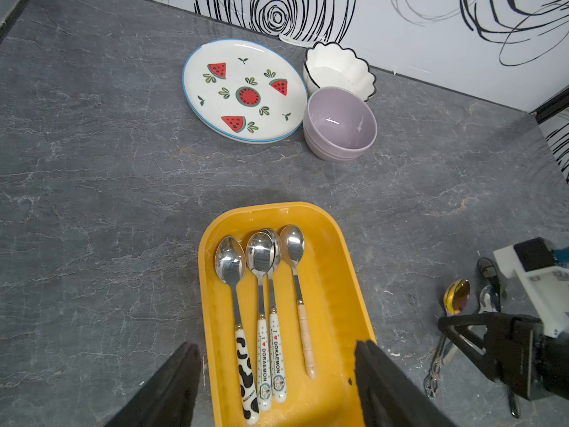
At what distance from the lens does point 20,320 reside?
0.739 feet

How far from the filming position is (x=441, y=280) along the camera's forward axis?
1.257 ft

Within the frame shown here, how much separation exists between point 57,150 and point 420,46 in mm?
701

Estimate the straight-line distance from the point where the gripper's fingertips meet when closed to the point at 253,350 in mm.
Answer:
200

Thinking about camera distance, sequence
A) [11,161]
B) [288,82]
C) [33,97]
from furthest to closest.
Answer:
[288,82] → [33,97] → [11,161]

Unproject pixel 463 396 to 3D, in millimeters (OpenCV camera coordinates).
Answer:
(238, 229, 323)

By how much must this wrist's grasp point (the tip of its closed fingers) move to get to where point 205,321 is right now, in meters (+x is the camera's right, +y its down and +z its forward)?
(-0.068, 0.040, 0.116)

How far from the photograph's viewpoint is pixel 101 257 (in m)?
0.265

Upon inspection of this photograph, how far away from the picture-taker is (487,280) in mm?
409

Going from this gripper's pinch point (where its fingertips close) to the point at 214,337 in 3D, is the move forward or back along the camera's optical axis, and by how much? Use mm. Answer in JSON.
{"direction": "forward", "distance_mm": 138}

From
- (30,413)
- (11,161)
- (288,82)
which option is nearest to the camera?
(30,413)

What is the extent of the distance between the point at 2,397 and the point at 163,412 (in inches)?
11.04

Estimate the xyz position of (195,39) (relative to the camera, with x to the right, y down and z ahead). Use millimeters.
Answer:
(-161, -294, 429)

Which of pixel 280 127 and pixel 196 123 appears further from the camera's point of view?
pixel 280 127

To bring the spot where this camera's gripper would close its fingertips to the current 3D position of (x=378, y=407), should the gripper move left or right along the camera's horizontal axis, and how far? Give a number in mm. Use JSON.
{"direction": "right", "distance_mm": 34}

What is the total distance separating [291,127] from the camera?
396mm

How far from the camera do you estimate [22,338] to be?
0.726 ft

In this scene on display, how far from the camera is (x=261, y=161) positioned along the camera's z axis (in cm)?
37.2

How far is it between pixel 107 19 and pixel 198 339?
49.7 centimetres

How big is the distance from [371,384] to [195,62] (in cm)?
45.3

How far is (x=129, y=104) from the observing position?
0.344m

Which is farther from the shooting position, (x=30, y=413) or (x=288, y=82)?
(x=288, y=82)

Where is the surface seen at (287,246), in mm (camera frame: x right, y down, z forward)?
(4, 40, 308)

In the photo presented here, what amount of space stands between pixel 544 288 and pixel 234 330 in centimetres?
33.7

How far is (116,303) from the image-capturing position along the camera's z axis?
0.828ft

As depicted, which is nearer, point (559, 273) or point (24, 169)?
point (559, 273)

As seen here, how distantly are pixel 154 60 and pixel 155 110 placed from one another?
0.323 ft
